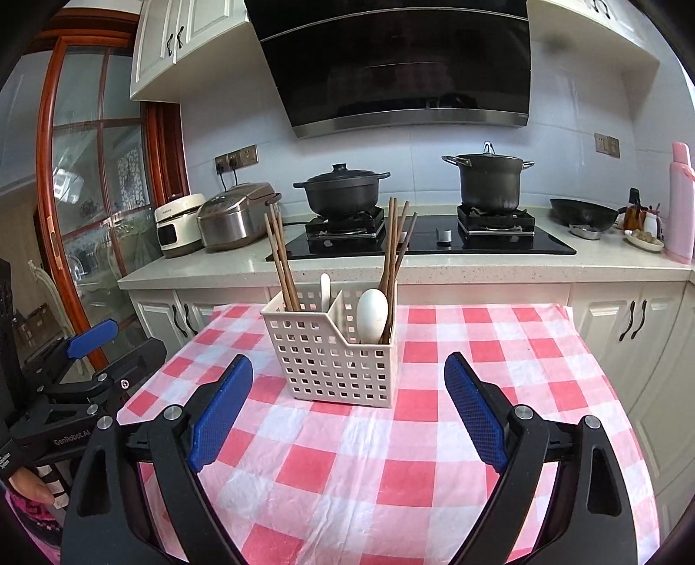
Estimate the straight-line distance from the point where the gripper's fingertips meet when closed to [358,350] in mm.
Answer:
162

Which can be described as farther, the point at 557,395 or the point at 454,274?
the point at 454,274

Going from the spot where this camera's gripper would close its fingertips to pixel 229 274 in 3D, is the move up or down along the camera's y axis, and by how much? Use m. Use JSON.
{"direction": "up", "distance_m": 0.069}

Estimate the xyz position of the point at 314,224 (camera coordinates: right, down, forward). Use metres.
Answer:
(-0.103, -0.186, 0.775)

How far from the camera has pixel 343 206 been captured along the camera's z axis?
2.448 feet

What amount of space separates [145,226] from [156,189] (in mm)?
277

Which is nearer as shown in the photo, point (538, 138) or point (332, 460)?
point (332, 460)

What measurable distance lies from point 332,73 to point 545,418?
3.429ft

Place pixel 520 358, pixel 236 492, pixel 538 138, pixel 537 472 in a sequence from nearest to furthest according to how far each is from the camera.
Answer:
pixel 537 472, pixel 236 492, pixel 520 358, pixel 538 138

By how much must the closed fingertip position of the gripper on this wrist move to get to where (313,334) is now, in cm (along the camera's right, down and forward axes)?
(-4.0, 1.6, 16.4)

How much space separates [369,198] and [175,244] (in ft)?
2.62

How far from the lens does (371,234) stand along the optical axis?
73.9cm

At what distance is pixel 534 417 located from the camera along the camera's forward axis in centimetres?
6.7

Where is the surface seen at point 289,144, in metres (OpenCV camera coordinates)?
(-0.260, -0.624, 1.035)

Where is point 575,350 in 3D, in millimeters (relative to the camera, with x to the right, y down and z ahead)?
(392, 108, 331)

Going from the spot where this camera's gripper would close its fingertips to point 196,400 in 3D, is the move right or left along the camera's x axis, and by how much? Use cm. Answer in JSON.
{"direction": "left", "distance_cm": 5.7}

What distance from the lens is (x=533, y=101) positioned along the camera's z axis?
0.70 meters

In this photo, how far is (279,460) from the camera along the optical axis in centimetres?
26.2

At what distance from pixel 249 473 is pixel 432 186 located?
3.501 feet

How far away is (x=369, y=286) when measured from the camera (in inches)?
13.41

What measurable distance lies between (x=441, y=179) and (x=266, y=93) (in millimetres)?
867

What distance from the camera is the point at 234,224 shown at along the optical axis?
2.776 ft

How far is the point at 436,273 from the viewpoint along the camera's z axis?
510 mm

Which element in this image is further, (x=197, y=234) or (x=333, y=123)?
(x=197, y=234)

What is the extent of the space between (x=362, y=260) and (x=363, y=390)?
327 millimetres

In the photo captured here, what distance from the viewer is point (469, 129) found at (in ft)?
2.77

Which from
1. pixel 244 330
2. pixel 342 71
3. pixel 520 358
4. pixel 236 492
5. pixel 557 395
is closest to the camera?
pixel 236 492
